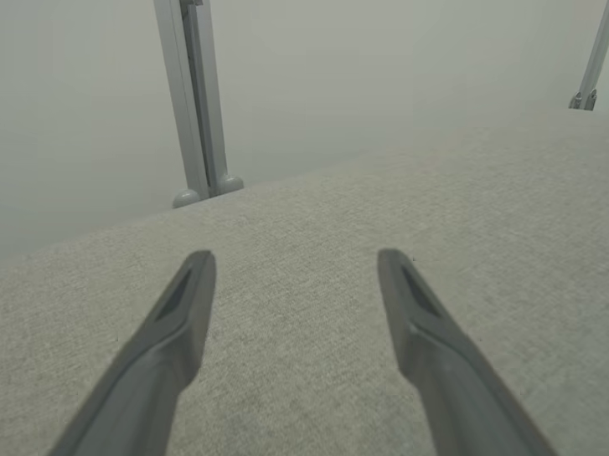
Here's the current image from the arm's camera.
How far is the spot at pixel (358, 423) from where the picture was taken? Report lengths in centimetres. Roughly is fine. 13 centimetres
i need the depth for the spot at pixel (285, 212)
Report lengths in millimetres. 253 millimetres
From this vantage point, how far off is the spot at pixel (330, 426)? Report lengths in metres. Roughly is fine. 0.13 metres
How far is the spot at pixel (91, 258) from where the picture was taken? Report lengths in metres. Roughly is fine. 0.22 metres
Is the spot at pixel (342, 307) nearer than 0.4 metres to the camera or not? yes
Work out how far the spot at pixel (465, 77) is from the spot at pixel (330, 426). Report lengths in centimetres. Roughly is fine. 86 centimetres
